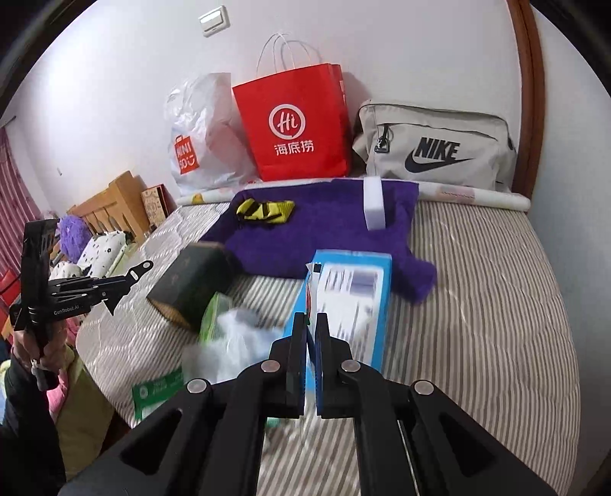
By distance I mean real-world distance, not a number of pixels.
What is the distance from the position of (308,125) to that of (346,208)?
8.15 inches

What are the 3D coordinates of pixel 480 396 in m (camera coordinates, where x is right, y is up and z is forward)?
(0.172, -0.138, 0.162)

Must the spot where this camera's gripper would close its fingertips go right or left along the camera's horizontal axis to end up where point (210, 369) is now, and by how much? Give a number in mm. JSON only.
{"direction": "left", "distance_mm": 103}

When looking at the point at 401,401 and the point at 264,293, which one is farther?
the point at 264,293

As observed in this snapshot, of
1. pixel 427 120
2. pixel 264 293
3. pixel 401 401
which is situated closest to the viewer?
pixel 401 401

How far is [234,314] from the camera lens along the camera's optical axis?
230mm

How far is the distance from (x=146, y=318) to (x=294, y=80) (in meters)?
0.533

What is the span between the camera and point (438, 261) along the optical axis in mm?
302

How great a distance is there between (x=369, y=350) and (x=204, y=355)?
162 millimetres

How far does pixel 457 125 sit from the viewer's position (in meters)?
0.341

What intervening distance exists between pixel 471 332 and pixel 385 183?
0.946 ft

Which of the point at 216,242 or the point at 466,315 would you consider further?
the point at 216,242

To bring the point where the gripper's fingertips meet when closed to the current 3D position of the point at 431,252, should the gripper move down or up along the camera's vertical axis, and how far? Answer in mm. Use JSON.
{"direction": "up", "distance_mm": 47}

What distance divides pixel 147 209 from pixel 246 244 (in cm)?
82.5

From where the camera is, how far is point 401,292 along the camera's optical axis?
0.271 meters

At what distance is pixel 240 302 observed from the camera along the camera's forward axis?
0.317m

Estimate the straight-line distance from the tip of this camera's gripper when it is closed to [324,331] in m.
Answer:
0.029

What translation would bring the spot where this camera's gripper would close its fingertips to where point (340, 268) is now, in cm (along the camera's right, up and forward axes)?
(3.1, 2.7, 11.6)

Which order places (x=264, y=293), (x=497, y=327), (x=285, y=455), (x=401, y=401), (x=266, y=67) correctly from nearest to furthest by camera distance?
1. (x=401, y=401)
2. (x=285, y=455)
3. (x=497, y=327)
4. (x=264, y=293)
5. (x=266, y=67)

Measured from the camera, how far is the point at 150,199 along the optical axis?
0.844 metres

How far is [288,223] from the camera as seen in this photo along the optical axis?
0.424 metres

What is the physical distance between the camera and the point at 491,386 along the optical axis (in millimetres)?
164

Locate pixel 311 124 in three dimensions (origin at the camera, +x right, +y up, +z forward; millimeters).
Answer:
(2, 288, 443)

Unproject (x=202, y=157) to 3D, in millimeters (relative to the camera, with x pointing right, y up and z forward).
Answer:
(-264, 250, 493)

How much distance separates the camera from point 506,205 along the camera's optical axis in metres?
0.341

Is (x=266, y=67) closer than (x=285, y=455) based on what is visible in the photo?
No

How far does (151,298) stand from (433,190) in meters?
0.500
